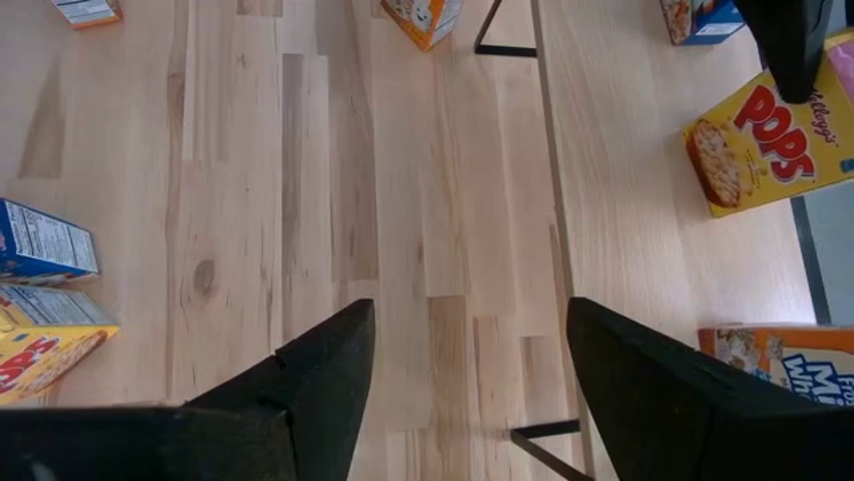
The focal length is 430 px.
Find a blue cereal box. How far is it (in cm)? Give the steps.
Pixel: (46, 246)
Opposite edges: (49, 215), (49, 283)
Span in pixels = 283 − 215 = 68 px
Real span ≈ 5.1 cm
Depth = focal length × real span / span in pixels = 430 × 5.1 / 68 = 32.2 cm
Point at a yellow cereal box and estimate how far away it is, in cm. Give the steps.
Pixel: (769, 146)
Opposite edges: (761, 74), (808, 190)
Span in pixels = √((808 − 761)² + (190 − 74)²) = 125 px
Real span ≈ 7.2 cm
Depth = focal length × real span / span in pixels = 430 × 7.2 / 125 = 24.8 cm
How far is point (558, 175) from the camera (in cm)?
30.2
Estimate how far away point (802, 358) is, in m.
0.23
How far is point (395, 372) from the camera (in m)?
0.40
